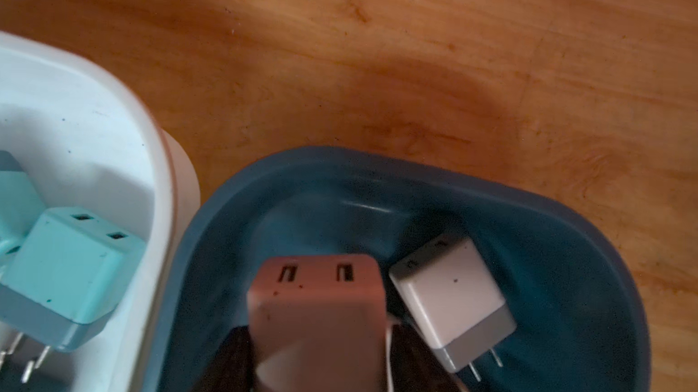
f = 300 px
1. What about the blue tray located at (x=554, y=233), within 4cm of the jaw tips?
No.
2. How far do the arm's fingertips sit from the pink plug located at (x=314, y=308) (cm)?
2.3cm.
